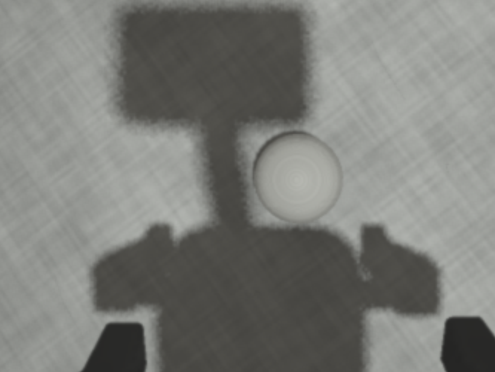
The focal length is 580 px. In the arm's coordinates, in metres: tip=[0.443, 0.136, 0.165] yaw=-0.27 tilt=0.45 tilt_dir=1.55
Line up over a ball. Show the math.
Ball: pixel (298, 179)
Where the gripper would land: (308, 250)
Gap right in the picture ~ -0.003 m
Gap up in the picture ~ 0.038 m
Picture right, in the arm's axes = (cos(yaw), sin(yaw)) = (cos(-0.27), sin(-0.27)) = (0.964, -0.267)
Picture up, in the arm's axes = (-sin(yaw), cos(yaw)) = (0.267, 0.964)
Move = gap right * picture right + gap up * picture up = -0.003 * (0.964, -0.267) + 0.038 * (0.267, 0.964) = (0.007, 0.037) m
New position = tip + move = (0.443, 0.136) + (0.007, 0.037) = (0.450, 0.173) m
Distance to move = sqrt(0.007**2 + 0.037**2) = 0.038 m
Lined up before the move (within 0.02 m)? 0.038 >= 0.02, so no
